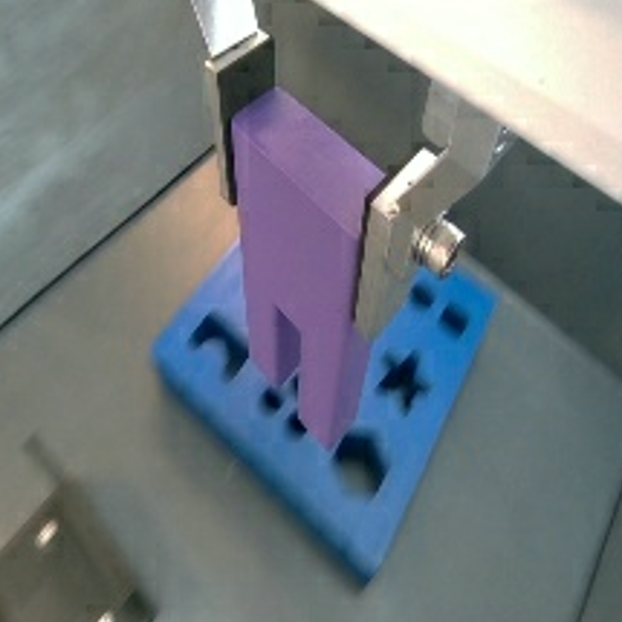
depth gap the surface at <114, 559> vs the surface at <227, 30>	6.8 inches
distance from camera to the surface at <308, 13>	20.8 inches
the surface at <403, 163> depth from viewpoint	20.5 inches
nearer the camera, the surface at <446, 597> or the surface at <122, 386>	The surface at <446, 597>
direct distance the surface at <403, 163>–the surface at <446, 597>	13.3 inches
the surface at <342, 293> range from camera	5.1 inches
